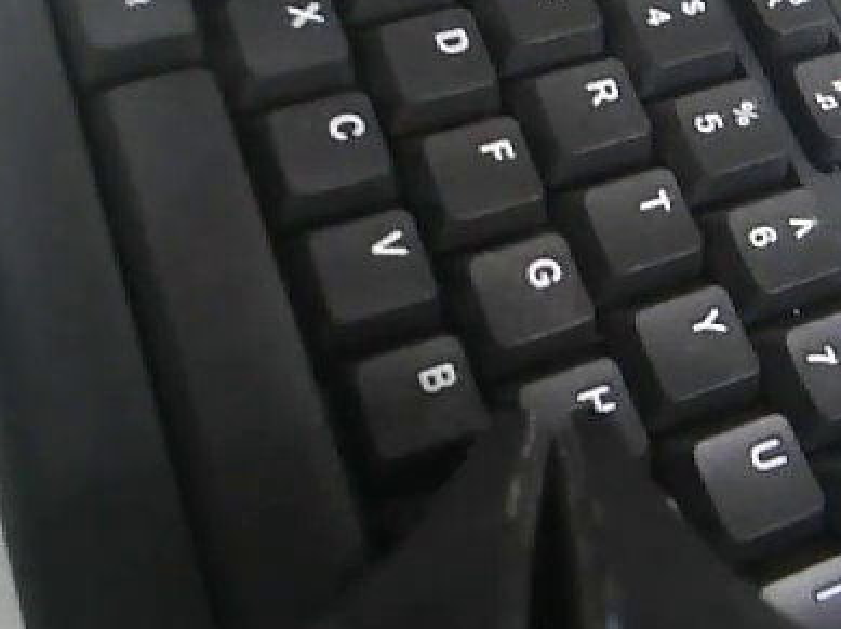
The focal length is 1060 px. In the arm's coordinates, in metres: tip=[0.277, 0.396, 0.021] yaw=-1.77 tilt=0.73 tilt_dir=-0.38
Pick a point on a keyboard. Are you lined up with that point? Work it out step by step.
Keyboard: at (474, 94)
Spot straight below the gripper: (528, 551)
Gap right in the picture ≈ -0.009 m
Gap up in the picture ≈ 0.064 m
Picture right, in the arm's axes = (cos(yaw), sin(yaw)) = (cos(-1.77), sin(-1.77)) = (-0.198, -0.980)
Picture up, in the arm's axes = (-sin(yaw), cos(yaw)) = (0.980, -0.198)
Move = gap right × picture right + gap up × picture up = -0.009 × (-0.198, -0.980) + 0.064 × (0.980, -0.198) = (0.065, -0.004) m
New position = tip + move = (0.277, 0.396) + (0.065, -0.004) = (0.342, 0.392) m
Length of the move = √(0.065² + (-0.004)²) = 0.065 m
Lined up (within 0.02 m)? 0.065 ≥ 0.02, so no
